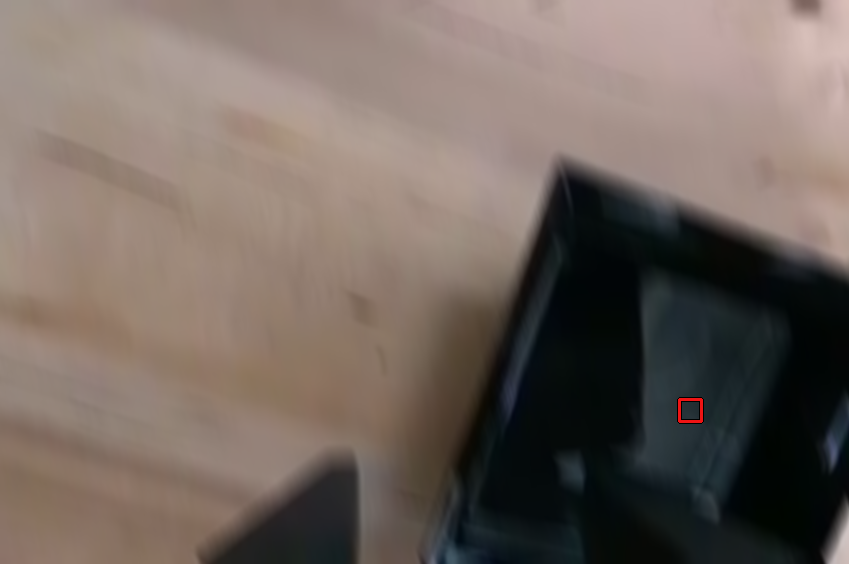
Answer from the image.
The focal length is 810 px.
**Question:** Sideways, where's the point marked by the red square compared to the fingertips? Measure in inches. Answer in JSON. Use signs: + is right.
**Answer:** {"right_in": 1.4}

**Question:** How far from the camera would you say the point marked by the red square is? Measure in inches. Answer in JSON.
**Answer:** {"estimate_in": 5.1}

